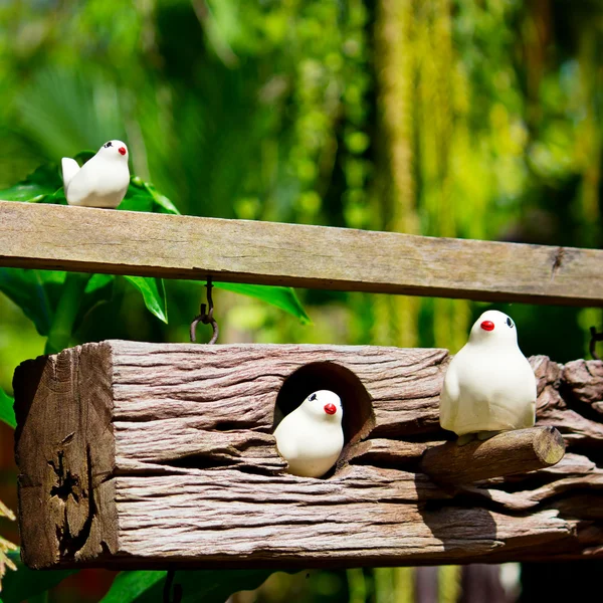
For a two-finger grasp, how wide is the white ceramic bird figurine seen at (488,383)?
[A] 5.3 centimeters [B] 11.0 centimeters [C] 22.8 centimeters
Answer: [A] 5.3 centimeters
Out of the white ceramic bird figurine seen at (488,383) and the green leaf seen at (270,296), which one is the farther away?
[A] the white ceramic bird figurine [B] the green leaf
Answer: [B] the green leaf
Need the white ceramic bird figurine seen at (488,383)'s length.
[A] 7.4 centimeters [B] 11.2 centimeters
Answer: [A] 7.4 centimeters
The round entrance hole — how wide is it in reality?
[A] 3.6 centimeters [B] 6.1 centimeters
Answer: [B] 6.1 centimeters
